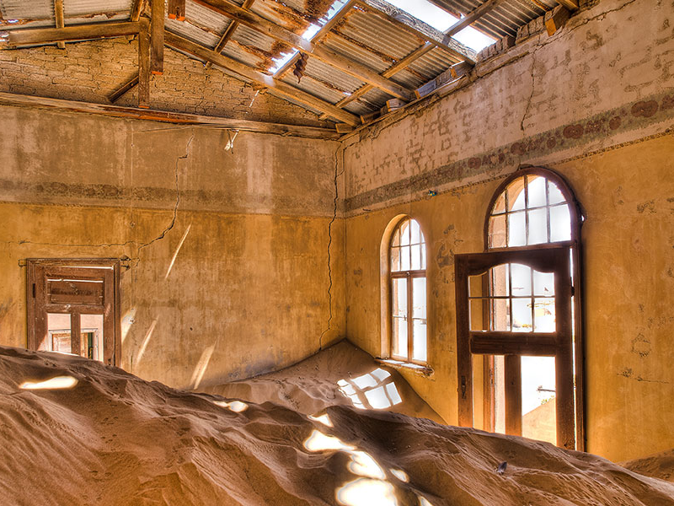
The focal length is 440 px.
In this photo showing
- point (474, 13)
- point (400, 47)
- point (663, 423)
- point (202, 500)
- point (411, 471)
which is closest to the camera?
point (202, 500)

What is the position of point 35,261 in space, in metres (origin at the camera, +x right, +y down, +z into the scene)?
(-4.62, 0.12, 6.56)

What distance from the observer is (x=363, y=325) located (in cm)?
812

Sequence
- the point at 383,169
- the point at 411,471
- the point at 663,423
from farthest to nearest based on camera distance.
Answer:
the point at 383,169 → the point at 663,423 → the point at 411,471

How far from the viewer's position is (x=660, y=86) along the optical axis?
409 centimetres

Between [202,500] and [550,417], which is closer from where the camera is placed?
[202,500]

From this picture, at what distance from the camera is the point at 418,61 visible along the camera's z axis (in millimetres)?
6310

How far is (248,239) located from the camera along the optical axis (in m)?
7.94

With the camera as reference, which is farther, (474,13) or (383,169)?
(383,169)

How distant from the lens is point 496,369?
5.57 m

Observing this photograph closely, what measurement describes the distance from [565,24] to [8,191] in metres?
7.83

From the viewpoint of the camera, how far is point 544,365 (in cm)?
1001

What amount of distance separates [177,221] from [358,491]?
6373mm

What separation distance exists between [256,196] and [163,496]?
6.77 metres

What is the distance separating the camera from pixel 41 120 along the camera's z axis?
677cm

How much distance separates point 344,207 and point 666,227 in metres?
5.54

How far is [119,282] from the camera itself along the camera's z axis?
7005mm

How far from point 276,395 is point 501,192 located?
4400 millimetres

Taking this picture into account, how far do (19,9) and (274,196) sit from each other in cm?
454

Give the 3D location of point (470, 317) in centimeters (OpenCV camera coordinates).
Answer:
(171, 83, 570)

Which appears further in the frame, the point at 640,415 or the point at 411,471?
the point at 640,415

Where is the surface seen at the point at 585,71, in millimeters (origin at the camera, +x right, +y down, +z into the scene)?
(2606, -1903, 4688)

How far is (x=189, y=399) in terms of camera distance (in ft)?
9.94
